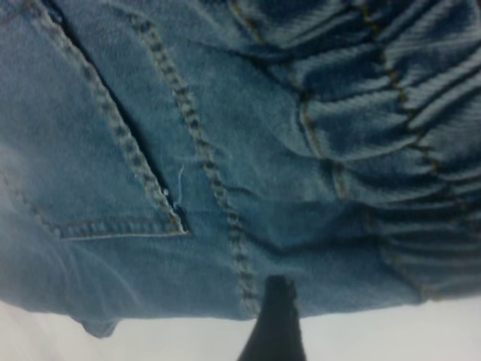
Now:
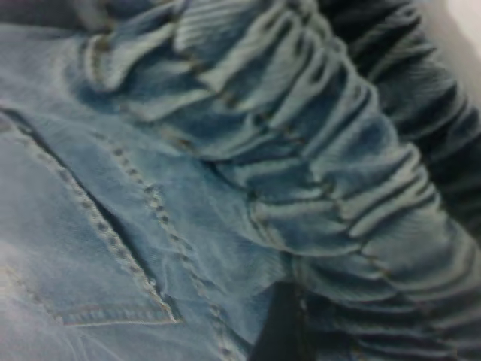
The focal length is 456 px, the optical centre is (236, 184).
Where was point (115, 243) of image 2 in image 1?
[132, 149]
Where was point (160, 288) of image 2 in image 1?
[173, 198]
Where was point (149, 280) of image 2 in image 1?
[163, 190]
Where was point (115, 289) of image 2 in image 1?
[124, 201]
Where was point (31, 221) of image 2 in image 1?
[42, 125]
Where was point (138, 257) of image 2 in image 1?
[154, 166]
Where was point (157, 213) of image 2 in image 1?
[187, 117]
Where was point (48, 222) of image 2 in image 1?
[62, 127]
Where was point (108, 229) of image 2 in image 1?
[127, 134]
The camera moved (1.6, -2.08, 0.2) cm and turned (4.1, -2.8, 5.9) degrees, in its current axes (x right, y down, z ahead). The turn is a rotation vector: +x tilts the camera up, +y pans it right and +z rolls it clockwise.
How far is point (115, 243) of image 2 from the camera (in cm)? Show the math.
In image 1: (132, 149)
Lens distortion: small
Without the rotation = (132, 149) rotated by (-4.1, 2.8, -5.9) degrees = (154, 191)
Shift in y = 191 − 243 = -52 px
Pixels from centre = 191 − 184 = 7 px
Depth = (focal length × move down − pixels from centre × move ahead) ÷ shift = (456 × (-2.08) − 7 × 0.2) ÷ (-52) = (-948.48 − 1.4) ÷ (-52) = -949.88 ÷ (-52) = 18.3 cm
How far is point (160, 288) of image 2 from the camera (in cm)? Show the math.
In image 1: (173, 198)
Lens distortion: small
Without the rotation = (173, 198) rotated by (-4.1, 2.8, -5.9) degrees = (199, 236)
Shift in y = 236 − 288 = -52 px
Pixels from centre = 236 − 184 = 52 px
Depth = (focal length × move down − pixels from centre × move ahead) ÷ shift = (456 × (-2.08) − 52 × 0.2) ÷ (-52) = (-948.48 − 10.4) ÷ (-52) = -958.88 ÷ (-52) = 18.4 cm
